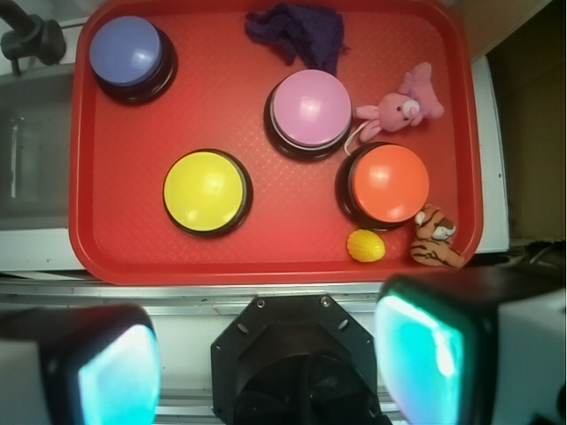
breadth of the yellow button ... 0.071m
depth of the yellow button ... 0.255m
